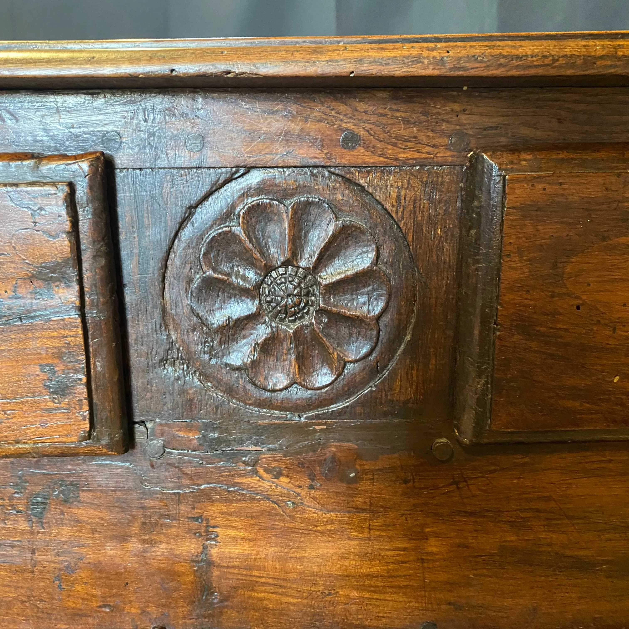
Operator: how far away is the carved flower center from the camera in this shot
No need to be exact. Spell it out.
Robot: Forty-one centimetres.
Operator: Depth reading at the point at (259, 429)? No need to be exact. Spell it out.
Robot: Forty-three centimetres.
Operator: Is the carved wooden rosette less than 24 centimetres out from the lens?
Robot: Nope.
